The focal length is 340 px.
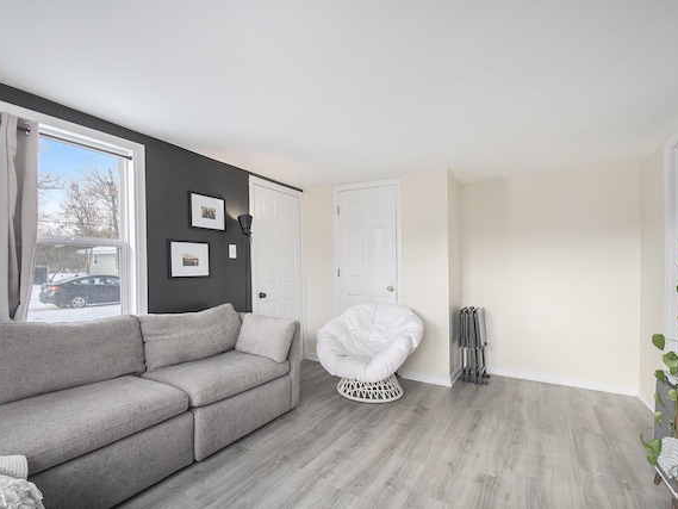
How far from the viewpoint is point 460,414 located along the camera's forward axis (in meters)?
2.90

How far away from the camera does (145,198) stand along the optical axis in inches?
106

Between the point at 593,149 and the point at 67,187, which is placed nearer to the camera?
the point at 67,187

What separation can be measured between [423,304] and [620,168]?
93.1 inches

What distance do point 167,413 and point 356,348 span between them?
197cm

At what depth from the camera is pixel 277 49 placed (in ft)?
5.29

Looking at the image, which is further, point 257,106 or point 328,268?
point 328,268

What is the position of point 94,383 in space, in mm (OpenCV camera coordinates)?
(-1512, 795, 2062)

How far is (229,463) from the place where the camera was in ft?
7.00

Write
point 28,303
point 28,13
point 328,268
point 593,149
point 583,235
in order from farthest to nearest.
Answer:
point 328,268
point 583,235
point 593,149
point 28,303
point 28,13

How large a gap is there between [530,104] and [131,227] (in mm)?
2960

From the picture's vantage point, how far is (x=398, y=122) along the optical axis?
96.5 inches

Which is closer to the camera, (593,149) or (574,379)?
(593,149)

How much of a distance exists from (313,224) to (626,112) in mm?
3186

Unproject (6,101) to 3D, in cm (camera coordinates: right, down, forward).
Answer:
(-195, -89, 194)

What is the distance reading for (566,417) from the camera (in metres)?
2.85

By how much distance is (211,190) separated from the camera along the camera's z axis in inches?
128

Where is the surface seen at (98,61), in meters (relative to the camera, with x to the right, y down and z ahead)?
(-1.22, -0.98, 1.69)

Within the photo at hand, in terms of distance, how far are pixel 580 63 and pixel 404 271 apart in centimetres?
251

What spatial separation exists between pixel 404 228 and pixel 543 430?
7.35 feet

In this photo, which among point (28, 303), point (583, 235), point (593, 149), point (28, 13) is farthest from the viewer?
point (583, 235)

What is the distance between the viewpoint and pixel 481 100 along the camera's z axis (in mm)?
2127

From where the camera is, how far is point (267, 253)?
3928 mm
